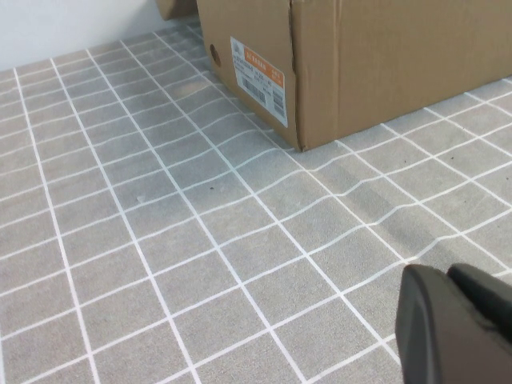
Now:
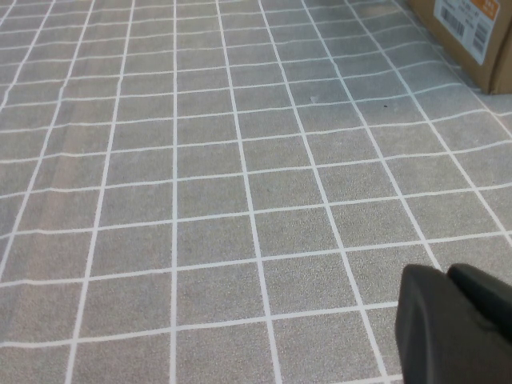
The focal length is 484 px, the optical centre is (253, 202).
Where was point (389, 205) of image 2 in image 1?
[231, 297]
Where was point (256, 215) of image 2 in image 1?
[95, 355]
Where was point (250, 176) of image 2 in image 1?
[83, 309]
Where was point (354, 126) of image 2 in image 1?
[184, 219]
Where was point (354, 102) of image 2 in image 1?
[182, 191]
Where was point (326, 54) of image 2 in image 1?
[146, 145]
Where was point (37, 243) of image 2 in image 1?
out of view
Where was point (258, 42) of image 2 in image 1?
[75, 148]
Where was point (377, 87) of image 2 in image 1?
[200, 170]
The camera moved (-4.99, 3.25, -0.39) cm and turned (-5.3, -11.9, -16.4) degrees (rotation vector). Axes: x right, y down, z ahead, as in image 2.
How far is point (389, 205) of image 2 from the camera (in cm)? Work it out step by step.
Same point in image 1: (231, 297)
Lens distortion: small
Without the rotation = (231, 297) rotated by (5.3, 11.9, 16.4) degrees = (311, 256)
Shift in x = 311 - 389 = -78 px
Pixels from centre = 311 - 253 = 58 px
Depth = (focal length * move right - pixels from centre * move ahead) / shift = (484 * (-4.99) - 58 * (-0.39)) / (-78) = (-2415.16 - (-22.62)) / (-78) = -2392.54 / (-78) = 30.7 cm
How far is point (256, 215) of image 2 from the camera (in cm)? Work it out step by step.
Same point in image 1: (95, 355)
Lens distortion: small
Without the rotation = (95, 355) rotated by (5.3, 11.9, 16.4) degrees = (174, 268)
Shift in x = 174 - 256 = -82 px
Pixels from centre = 174 - 253 = -79 px
Depth = (focal length * move right - pixels from centre * move ahead) / shift = (484 * (-4.99) - (-79) * (-0.39)) / (-82) = (-2415.16 - 30.81) / (-82) = -2445.97 / (-82) = 29.8 cm
